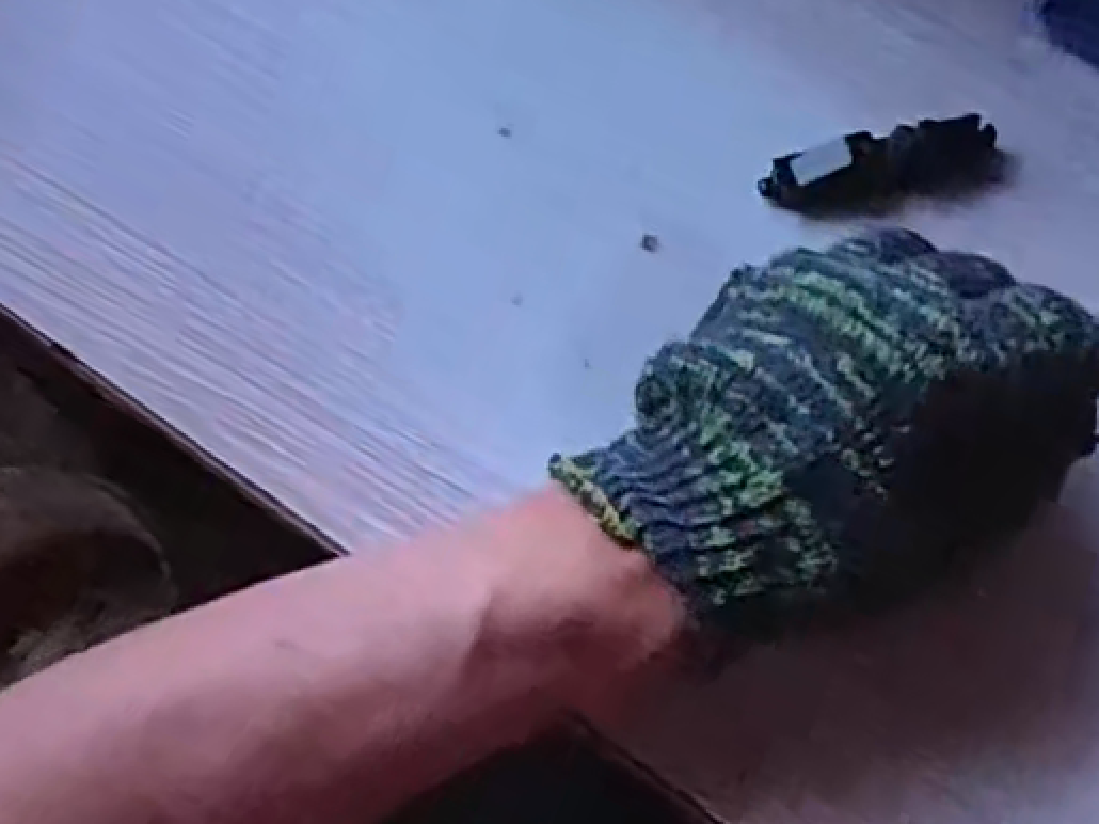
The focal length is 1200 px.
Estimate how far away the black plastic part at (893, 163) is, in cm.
40.6
